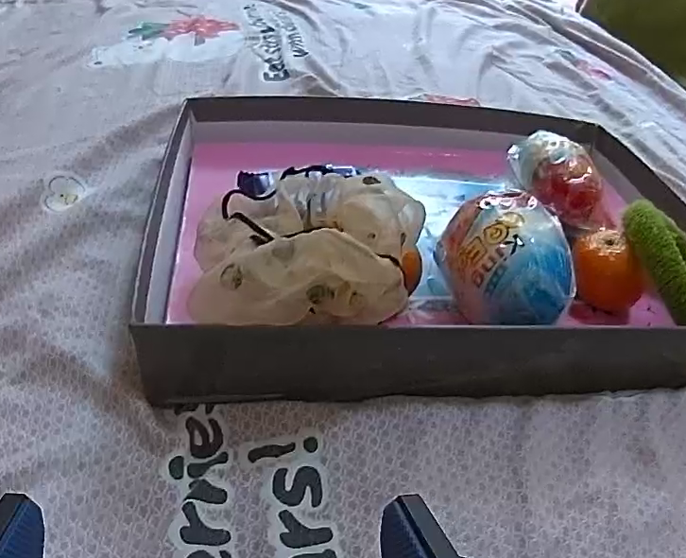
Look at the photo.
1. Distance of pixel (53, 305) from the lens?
About 22.8cm.
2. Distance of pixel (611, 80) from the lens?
About 60.1cm.
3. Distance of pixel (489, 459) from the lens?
About 18.9cm.
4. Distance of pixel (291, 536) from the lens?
About 15.9cm.
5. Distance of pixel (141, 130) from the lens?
About 36.3cm.
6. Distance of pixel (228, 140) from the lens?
About 36.5cm.
